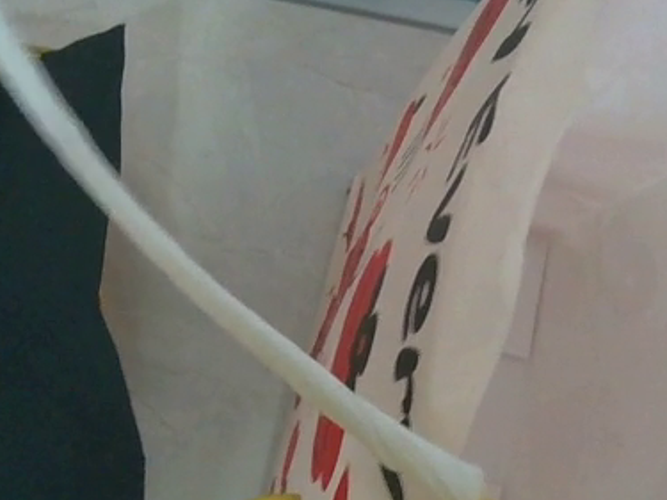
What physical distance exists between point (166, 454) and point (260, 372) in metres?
0.055

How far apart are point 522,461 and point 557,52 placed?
0.931 feet

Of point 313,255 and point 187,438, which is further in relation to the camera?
point 313,255

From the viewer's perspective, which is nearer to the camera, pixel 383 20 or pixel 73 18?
pixel 73 18

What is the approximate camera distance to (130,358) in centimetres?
32.1

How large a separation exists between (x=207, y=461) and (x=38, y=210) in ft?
0.438

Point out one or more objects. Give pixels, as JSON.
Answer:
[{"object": "white cord handle", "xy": [157, 246]}]

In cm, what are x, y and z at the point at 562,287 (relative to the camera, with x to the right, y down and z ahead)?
(11.6, 1.9, 34.8)

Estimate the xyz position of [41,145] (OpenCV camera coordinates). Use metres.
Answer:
(-0.110, -0.040, 0.268)

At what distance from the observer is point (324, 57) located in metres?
0.380

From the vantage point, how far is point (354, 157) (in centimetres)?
36.8

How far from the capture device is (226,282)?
33.9 centimetres

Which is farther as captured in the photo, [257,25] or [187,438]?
[257,25]

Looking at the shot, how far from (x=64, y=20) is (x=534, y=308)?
280 millimetres

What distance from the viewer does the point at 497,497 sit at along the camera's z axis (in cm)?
33.5

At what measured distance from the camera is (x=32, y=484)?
0.237m

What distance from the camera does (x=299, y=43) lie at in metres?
0.380

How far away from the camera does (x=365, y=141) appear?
1.219 feet
